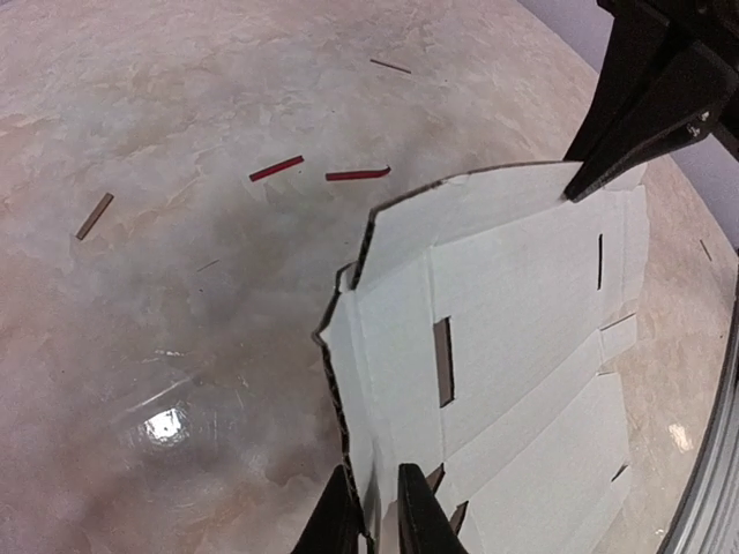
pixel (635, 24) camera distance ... 101 millimeters.
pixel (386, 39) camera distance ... 322 millimeters.
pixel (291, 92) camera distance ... 255 millimeters.
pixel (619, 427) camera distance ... 222 millimeters.
